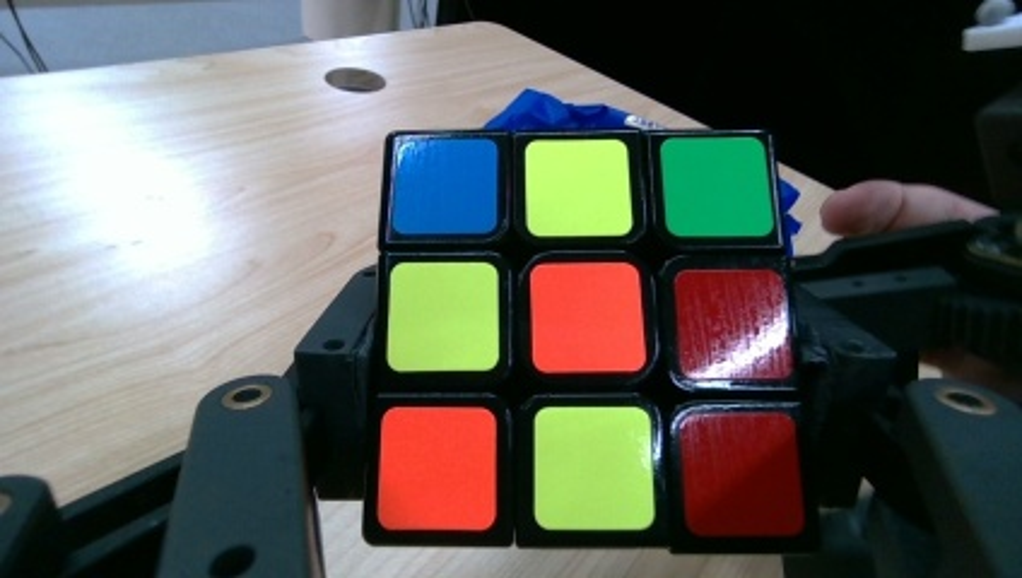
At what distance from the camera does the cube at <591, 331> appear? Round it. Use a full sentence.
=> In camera coordinates, the cube at <591, 331> has a depth of 8 cm.
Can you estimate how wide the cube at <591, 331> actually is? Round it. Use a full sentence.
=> The width across the cube at <591, 331> works out to 6 cm.
